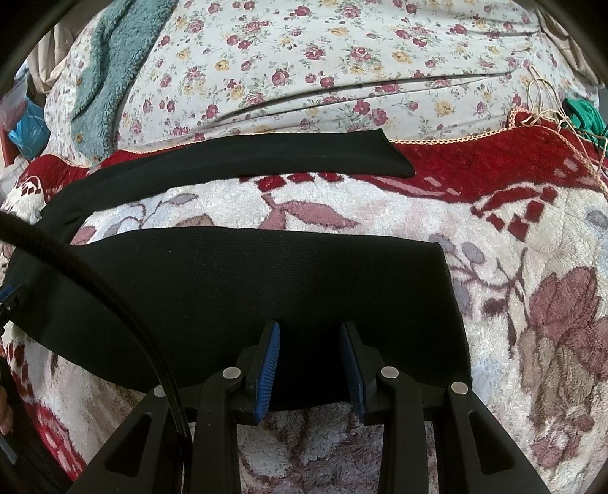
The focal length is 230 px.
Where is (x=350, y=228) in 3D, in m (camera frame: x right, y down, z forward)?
(0.033, -0.030, 0.167)

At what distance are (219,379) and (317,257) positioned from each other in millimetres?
89

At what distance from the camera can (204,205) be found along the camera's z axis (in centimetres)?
18.8

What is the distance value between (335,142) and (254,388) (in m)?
0.270

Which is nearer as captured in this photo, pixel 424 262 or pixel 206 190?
pixel 424 262

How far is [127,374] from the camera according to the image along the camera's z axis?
0.104m

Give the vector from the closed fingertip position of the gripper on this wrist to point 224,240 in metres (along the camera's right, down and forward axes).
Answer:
(-0.054, -0.055, 0.016)

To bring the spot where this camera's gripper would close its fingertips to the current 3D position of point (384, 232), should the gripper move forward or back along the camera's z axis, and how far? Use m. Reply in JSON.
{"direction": "forward", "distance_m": 0.036}

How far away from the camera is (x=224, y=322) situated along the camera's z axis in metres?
0.122

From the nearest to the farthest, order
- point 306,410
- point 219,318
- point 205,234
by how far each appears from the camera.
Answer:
1. point 306,410
2. point 219,318
3. point 205,234

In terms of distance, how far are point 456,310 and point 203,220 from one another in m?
0.196

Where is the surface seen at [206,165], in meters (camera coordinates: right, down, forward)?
(-0.105, -0.110, 0.216)

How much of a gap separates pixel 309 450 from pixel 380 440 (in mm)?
36

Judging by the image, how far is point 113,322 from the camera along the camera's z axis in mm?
118

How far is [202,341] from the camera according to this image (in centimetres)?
11.7

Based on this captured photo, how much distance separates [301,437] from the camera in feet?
0.308

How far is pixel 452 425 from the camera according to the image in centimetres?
4.9

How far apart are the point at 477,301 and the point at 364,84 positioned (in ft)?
0.952

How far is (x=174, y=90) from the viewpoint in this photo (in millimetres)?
262

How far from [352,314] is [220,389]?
78mm

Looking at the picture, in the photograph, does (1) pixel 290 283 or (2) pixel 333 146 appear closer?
(1) pixel 290 283

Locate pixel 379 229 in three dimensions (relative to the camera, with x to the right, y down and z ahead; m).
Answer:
(0.054, -0.030, 0.167)

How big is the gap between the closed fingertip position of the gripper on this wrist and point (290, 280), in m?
0.032

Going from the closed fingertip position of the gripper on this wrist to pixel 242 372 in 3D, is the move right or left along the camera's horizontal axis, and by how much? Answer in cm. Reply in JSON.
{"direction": "left", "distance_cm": 2.4}

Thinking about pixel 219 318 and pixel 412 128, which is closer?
pixel 219 318

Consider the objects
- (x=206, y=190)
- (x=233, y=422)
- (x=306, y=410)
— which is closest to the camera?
(x=233, y=422)

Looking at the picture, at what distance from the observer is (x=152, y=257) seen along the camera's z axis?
0.141 metres
